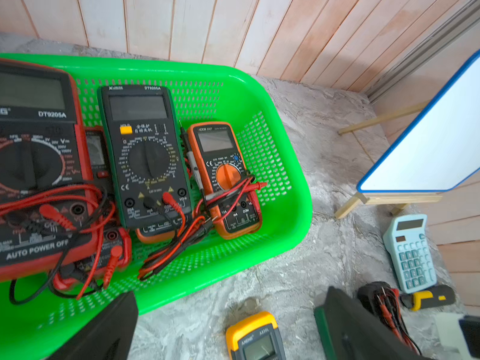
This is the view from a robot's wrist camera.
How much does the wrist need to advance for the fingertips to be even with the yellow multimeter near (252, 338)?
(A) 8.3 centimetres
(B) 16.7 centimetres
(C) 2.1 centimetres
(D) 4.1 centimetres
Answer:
(A) 8.3 centimetres
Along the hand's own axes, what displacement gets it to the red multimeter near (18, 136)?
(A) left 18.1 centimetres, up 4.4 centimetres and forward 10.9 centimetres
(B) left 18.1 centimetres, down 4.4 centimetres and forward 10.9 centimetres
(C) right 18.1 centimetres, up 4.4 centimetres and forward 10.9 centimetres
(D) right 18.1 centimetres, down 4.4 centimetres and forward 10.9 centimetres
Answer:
(A) left 18.1 centimetres, up 4.4 centimetres and forward 10.9 centimetres
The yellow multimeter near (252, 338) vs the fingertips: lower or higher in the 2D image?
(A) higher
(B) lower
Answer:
(B) lower
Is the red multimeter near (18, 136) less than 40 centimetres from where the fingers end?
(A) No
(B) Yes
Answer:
(B) Yes
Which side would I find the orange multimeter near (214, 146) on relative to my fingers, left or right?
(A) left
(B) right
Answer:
(A) left
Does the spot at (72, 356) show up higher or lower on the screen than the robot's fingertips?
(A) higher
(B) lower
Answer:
(B) lower
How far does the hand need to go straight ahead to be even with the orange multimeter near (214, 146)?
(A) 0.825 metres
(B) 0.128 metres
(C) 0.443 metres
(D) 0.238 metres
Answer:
(D) 0.238 metres
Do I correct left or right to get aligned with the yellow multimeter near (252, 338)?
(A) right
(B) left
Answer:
(A) right
